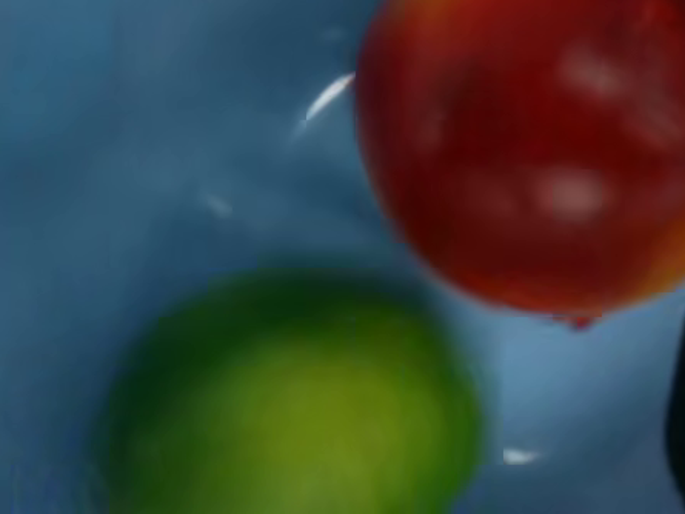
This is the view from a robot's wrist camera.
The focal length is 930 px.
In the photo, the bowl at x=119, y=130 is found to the left of the gripper.
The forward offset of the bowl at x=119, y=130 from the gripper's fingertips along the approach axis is 10.0 cm.
